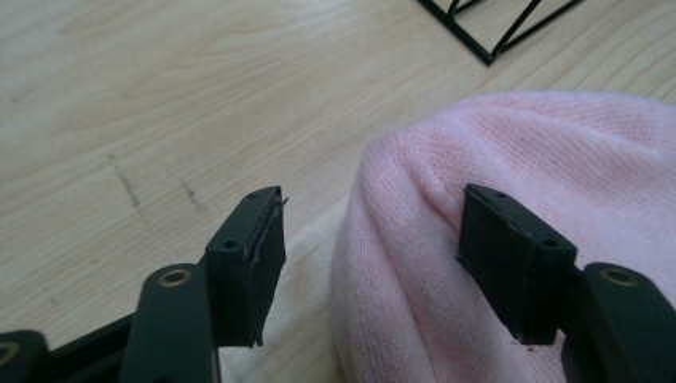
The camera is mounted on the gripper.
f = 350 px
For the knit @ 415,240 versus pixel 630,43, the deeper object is pixel 630,43.
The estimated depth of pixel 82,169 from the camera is 0.151 m.
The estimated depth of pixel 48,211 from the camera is 0.145 m.
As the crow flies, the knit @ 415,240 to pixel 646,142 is 0.111 m.
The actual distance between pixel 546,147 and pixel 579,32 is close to 0.097 m.
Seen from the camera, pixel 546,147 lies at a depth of 0.132 m.
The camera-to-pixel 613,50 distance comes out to 0.178 m.
